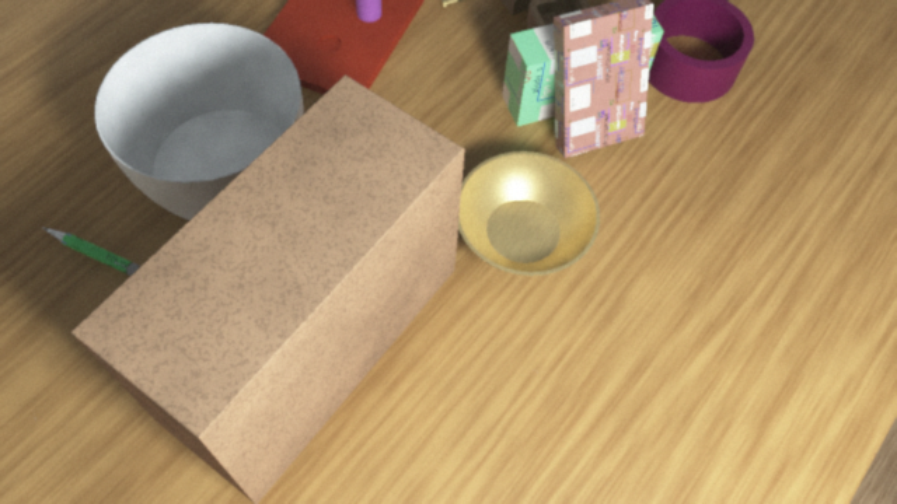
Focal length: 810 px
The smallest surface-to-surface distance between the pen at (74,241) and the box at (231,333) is 99 mm.
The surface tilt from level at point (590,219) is 61 degrees.
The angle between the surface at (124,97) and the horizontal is 84 degrees.
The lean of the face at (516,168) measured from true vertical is 31 degrees.
